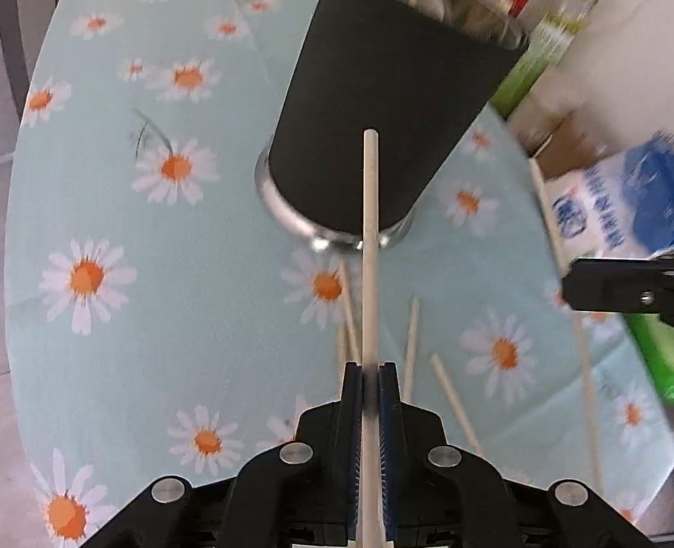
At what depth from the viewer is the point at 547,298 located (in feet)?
1.001

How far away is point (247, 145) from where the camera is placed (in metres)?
0.289

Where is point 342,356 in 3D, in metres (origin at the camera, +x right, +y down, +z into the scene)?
(0.003, 0.047, 0.232)

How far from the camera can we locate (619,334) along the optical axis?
12.41 inches

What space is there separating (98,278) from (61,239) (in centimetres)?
4.0

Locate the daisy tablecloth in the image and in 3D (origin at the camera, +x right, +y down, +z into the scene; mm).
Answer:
(105, 202), at (-152, -46, 233)

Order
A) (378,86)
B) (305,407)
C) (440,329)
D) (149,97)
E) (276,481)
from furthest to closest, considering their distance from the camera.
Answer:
(149,97), (440,329), (305,407), (378,86), (276,481)

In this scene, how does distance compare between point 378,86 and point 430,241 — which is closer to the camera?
point 378,86

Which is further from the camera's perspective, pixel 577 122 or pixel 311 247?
pixel 577 122

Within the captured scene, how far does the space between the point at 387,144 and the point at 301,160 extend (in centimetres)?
5.5

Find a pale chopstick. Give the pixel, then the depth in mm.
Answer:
(370, 242), 134 mm

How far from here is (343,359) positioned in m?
0.231

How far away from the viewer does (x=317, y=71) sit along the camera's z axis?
0.182 m

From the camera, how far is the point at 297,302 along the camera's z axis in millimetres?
242

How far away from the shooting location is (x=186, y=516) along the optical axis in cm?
6.3

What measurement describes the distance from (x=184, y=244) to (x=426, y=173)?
151mm

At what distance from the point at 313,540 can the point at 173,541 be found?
0.088ft

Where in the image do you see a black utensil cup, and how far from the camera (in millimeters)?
(390, 109), 176 millimeters

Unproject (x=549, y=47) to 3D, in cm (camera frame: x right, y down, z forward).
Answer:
(21.8, -24.0, 33.9)

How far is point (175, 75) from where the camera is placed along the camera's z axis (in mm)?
305
